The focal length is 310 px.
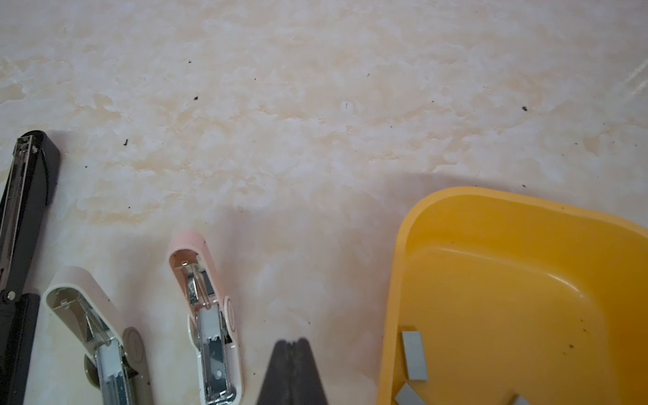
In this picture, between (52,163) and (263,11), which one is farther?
(263,11)

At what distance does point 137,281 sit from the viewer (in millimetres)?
233

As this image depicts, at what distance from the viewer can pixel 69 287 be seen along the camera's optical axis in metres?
0.164

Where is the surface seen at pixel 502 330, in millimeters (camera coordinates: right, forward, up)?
(118, 232, -79)

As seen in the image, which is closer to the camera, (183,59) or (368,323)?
(368,323)

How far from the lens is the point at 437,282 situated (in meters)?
0.243

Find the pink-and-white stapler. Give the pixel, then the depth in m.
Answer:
[213, 334], 0.203 m

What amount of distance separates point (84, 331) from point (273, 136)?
0.201 metres

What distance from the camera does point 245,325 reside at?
0.226m

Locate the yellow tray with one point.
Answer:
(396,286)

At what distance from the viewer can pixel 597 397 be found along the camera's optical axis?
0.219 m

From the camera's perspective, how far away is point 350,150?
29.4cm

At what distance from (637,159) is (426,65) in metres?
0.196

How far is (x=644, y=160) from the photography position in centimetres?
30.2

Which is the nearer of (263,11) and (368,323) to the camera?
(368,323)

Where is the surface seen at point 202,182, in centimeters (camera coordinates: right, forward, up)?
(-11.1, 27.2, 1.7)

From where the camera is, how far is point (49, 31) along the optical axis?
0.352 m

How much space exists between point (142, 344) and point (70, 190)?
6.09 inches

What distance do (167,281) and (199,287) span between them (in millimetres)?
60
